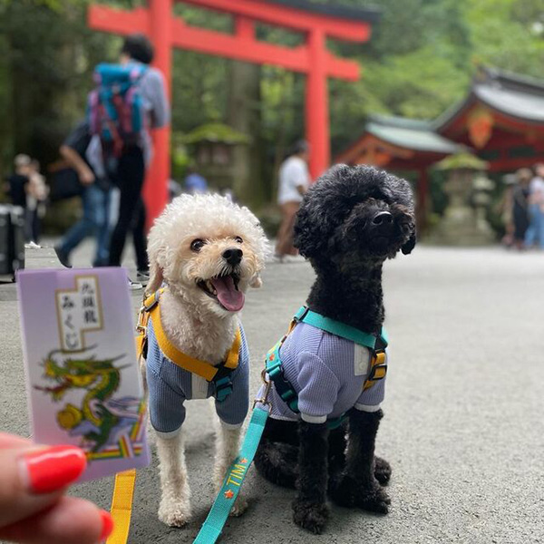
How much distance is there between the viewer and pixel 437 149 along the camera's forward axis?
15781 millimetres

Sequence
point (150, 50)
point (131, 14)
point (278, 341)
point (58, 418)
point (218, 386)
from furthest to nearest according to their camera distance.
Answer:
1. point (131, 14)
2. point (150, 50)
3. point (278, 341)
4. point (218, 386)
5. point (58, 418)

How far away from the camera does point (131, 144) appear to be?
3.49 metres

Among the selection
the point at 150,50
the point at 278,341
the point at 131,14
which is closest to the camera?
the point at 278,341

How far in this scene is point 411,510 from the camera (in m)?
1.72

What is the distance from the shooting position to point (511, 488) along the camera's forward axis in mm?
1892

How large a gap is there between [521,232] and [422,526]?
1211 centimetres

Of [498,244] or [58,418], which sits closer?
[58,418]

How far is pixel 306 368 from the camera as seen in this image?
150 cm

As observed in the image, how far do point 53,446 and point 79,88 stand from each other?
15686mm

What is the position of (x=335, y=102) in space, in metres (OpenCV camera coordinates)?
(2.06, -5.45, 17.75)

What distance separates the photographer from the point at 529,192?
12242 mm

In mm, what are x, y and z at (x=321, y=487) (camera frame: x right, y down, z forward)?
(143, 622, 1591)

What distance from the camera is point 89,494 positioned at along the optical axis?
1.50 m

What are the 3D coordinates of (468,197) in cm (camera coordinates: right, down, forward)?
(534, -203, 1498)

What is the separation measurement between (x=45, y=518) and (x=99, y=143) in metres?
3.26

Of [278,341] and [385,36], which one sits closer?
[278,341]

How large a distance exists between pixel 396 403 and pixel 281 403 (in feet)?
4.66

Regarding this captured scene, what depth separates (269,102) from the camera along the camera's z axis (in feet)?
61.7

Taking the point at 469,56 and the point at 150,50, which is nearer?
the point at 150,50

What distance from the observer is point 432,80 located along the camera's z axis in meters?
17.1

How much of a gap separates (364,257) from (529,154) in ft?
51.8

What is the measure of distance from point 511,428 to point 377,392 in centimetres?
124
